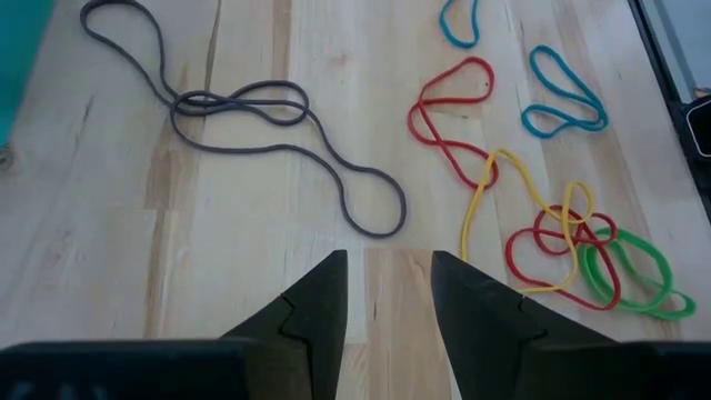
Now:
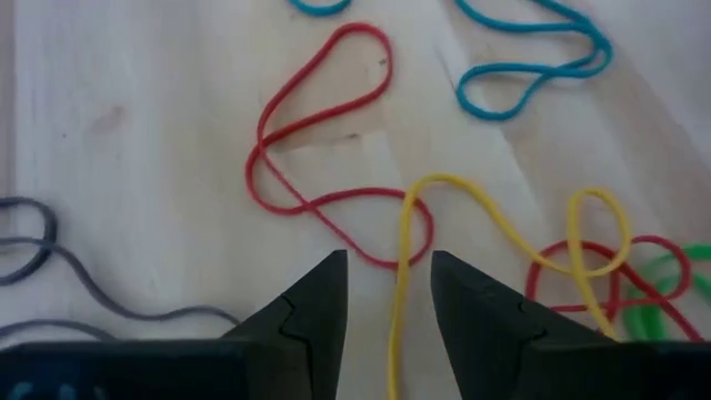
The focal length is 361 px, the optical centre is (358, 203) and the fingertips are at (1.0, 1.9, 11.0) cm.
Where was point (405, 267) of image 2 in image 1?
[481, 189]
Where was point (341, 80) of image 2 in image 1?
[463, 85]
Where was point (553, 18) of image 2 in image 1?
[581, 93]
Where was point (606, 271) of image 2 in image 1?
[577, 222]
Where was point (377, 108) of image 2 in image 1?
[479, 107]
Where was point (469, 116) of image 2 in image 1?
[525, 129]
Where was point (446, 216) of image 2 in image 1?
[503, 172]
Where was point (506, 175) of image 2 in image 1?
[537, 164]
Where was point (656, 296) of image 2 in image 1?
[596, 239]
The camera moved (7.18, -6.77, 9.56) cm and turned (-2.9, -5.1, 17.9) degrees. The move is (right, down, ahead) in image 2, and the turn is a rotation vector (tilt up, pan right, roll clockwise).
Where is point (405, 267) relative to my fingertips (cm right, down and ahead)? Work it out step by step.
Match in image 1: (481, 189)
Lens distortion: small
Without the rotation = (481, 189) rotated by (2.9, 5.1, -17.9) degrees = (505, 126)
Disparity in y = 126 - 267 = -141 px
Pixels from centre = 126 - 203 = -77 px
Depth = (focal length × move down - pixels from centre × move ahead) / disparity = (361 × (-6.77) - (-77) × 9.56) / (-141) = (-2443.97 - (-736.12)) / (-141) = -1707.85 / (-141) = 12.1 cm
Right of the camera = (x - centre x) × depth / focal length = (405 - 358) × 12.1 / 361 = 1.6 cm
Down from the camera = (y - centre y) × depth / focal length = (267 - 203) × 12.1 / 361 = 2.1 cm
Offset = (right, down, depth) - fingertips = (1.6, 2.1, 12.1) - (1.0, 1.9, 11.0) = (0.6, 0.2, 1.1) cm
Would closing now pinch that exact spot? maybe
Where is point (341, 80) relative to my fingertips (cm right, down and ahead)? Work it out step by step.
Match in image 1: (463, 85)
Lens distortion: small
Without the rotation = (463, 85) rotated by (2.9, 5.1, -17.9) degrees = (454, 28)
Disparity in x = 454 - 341 = 113 px
Pixels from centre = 454 - 358 = 96 px
Depth = (focal length × move right - pixels from centre × move ahead) / disparity = (361 × 7.18 - 96 × 9.56) / 113 = (2591.98 - 917.76) / 113 = 1674.22 / 113 = 14.8 cm
Right of the camera = (x - centre x) × depth / focal length = (341 - 358) × 14.8 / 361 = -0.7 cm
Down from the camera = (y - centre y) × depth / focal length = (80 - 203) × 14.8 / 361 = -5.0 cm
Offset = (right, down, depth) - fingertips = (-0.7, -5.0, 14.8) - (1.0, 1.9, 11.0) = (-1.7, -6.9, 3.8) cm
Would closing now pinch that exact spot? no
